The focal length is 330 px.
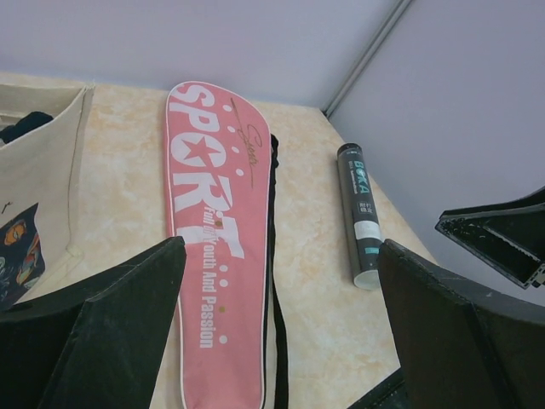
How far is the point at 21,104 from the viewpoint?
0.805 feet

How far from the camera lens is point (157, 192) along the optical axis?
1.815ft

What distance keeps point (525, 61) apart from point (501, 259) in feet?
2.091

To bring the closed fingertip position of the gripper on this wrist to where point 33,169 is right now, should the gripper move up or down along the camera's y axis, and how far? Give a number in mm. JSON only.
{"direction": "up", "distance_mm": 46}

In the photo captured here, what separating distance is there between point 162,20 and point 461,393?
2.417ft

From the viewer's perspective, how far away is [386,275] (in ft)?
0.446

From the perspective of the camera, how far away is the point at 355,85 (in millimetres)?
1015

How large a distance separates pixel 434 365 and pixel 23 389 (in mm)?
98

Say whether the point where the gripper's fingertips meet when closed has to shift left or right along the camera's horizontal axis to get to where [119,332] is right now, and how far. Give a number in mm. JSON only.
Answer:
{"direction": "left", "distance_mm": 45}

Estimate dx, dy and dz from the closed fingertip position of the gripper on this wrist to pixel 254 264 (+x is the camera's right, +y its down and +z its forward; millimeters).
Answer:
(-36, 73, 368)

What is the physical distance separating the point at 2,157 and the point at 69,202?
0.535 feet

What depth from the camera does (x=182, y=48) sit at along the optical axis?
70.2 cm

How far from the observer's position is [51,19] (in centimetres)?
55.1

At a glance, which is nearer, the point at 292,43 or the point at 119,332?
the point at 119,332

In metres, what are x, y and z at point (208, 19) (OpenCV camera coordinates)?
(-0.141, -0.380, 0.676)

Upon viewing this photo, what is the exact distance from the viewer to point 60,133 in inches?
9.97

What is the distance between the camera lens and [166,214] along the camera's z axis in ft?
1.753

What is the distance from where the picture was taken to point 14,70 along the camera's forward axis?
22.65 inches

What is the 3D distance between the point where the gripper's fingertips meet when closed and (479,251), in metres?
0.214

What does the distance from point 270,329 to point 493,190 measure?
61.6 cm

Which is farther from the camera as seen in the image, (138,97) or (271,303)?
(138,97)

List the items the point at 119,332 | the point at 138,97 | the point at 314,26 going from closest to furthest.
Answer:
the point at 119,332 < the point at 138,97 < the point at 314,26

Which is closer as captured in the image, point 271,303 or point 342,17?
point 271,303

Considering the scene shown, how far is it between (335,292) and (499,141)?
51.6cm

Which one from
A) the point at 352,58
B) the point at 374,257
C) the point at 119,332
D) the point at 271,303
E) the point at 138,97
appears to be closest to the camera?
the point at 119,332

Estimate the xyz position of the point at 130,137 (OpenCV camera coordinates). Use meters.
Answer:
(-0.266, -0.123, 0.603)

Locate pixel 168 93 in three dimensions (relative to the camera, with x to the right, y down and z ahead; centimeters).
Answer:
(-24.2, -24.9, 73.8)
